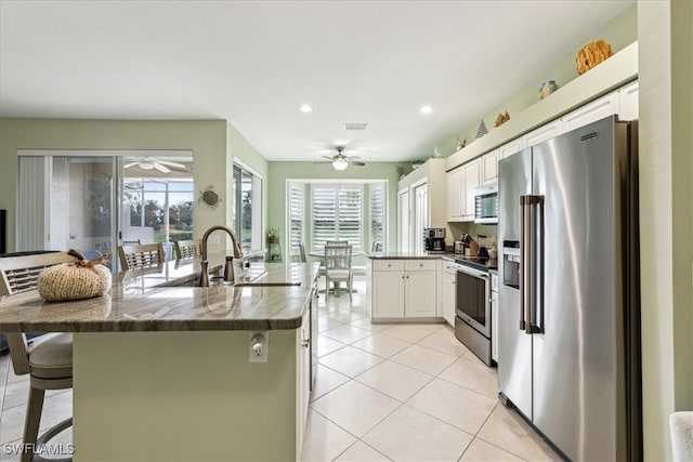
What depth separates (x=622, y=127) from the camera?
4.19 ft

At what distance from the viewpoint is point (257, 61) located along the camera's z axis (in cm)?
248

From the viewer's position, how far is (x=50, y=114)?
3.72 metres

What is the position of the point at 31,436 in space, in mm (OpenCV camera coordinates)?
(-1421, 929, 1334)

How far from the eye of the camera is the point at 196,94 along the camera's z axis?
314cm

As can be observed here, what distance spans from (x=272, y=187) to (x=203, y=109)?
2815 mm

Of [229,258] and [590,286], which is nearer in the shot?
[590,286]

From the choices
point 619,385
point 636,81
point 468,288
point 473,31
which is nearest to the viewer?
point 619,385

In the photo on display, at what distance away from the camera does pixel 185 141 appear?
3930 mm

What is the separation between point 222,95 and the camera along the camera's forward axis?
316 cm

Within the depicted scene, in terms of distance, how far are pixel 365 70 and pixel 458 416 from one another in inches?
110

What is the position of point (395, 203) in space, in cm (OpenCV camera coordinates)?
(108, -59, 645)

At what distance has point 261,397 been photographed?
1.05 m

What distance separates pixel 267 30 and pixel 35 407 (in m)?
2.50

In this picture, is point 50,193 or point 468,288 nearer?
point 468,288

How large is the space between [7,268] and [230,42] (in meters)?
1.95

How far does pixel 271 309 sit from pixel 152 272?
1497 millimetres

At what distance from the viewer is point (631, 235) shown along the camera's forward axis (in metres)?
1.26

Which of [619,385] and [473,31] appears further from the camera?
[473,31]

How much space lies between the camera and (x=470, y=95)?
3137 mm

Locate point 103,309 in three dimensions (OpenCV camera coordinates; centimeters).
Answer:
(-81, 26, 99)

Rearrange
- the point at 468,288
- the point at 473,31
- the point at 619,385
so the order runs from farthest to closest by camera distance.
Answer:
1. the point at 468,288
2. the point at 473,31
3. the point at 619,385

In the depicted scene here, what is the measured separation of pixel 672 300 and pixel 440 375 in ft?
5.63
